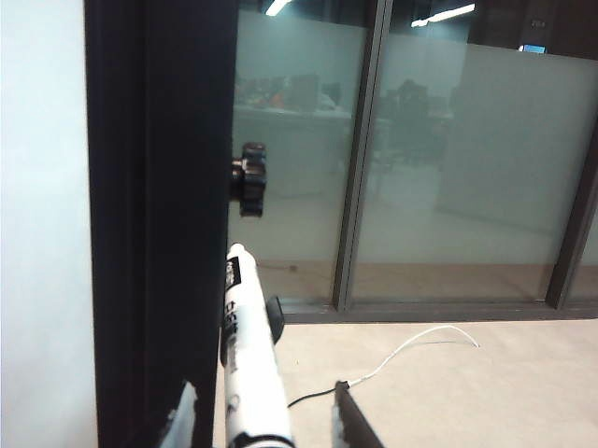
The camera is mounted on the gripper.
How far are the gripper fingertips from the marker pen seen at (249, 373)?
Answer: About 1.3 centimeters.
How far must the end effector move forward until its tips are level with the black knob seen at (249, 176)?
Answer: About 4.4 centimeters.
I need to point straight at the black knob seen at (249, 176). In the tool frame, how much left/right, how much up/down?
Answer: 0.7 centimeters to the left, then 3.1 centimeters up.
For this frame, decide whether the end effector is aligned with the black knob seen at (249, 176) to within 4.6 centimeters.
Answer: Yes.
